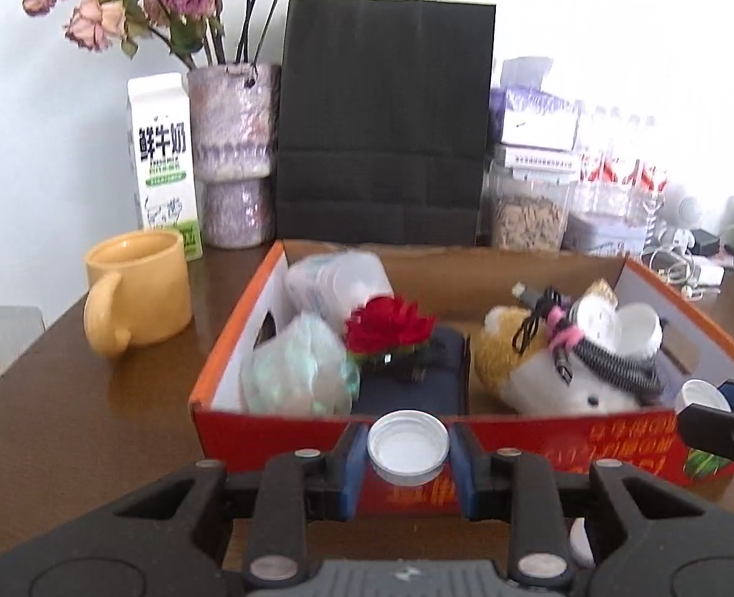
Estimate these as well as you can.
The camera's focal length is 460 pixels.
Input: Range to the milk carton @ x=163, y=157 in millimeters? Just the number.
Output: 481
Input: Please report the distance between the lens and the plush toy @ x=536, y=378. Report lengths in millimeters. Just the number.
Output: 244
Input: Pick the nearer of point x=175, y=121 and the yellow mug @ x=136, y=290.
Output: yellow mug @ x=136, y=290
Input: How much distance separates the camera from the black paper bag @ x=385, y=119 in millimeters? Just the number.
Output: 514
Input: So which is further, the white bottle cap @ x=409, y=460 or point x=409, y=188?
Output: point x=409, y=188
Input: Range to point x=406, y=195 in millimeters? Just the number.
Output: 548
